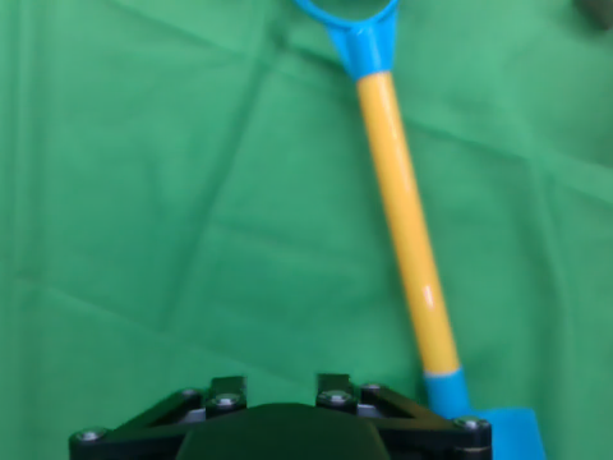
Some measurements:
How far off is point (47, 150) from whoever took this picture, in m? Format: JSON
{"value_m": 0.355}
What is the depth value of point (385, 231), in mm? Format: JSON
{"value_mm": 354}
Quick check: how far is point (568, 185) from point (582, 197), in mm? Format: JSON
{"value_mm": 11}
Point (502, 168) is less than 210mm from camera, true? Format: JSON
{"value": false}
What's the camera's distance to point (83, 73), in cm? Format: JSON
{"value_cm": 35.5}
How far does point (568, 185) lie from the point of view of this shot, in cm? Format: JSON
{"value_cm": 35.3}
